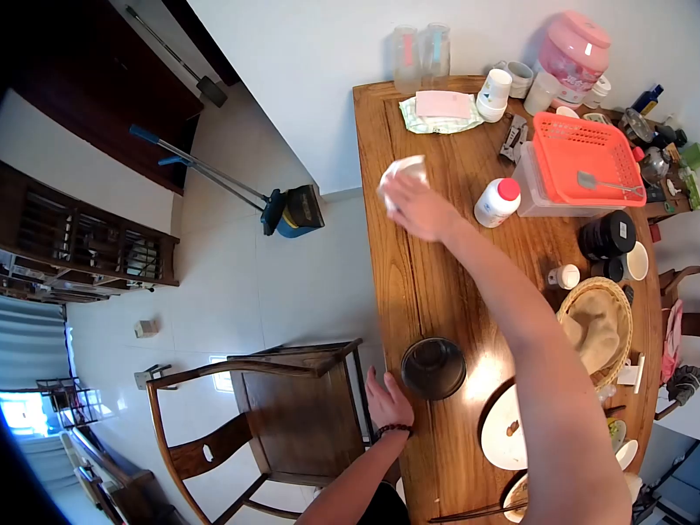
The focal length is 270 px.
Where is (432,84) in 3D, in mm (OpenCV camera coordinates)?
(208, -480, 583)

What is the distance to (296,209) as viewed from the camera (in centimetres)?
141.5

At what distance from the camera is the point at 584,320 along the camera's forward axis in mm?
397

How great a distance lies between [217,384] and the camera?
4.655 meters

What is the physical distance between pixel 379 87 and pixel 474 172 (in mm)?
347

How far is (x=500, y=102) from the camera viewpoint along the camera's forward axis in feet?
1.499

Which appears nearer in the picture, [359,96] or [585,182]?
[585,182]

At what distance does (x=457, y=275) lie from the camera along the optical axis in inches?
19.36

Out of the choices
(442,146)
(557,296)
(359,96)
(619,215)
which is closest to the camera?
(619,215)

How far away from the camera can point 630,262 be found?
0.338 meters

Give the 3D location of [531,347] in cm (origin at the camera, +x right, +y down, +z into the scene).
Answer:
(21.0, 10.3, 25.2)

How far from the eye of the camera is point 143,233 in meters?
1.397

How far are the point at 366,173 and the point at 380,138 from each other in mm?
95

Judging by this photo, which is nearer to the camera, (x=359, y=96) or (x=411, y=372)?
(x=411, y=372)

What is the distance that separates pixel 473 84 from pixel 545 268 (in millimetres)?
506

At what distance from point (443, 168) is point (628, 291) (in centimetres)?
55.8

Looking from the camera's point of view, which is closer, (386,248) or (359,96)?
(386,248)

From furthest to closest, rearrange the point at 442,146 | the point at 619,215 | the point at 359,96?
1. the point at 359,96
2. the point at 442,146
3. the point at 619,215

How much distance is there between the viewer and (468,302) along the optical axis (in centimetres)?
48.1

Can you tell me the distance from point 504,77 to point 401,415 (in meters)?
0.726

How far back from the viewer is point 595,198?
315 mm

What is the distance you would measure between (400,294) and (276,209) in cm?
90.3

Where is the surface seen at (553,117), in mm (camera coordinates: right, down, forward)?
(348, -258, 319)
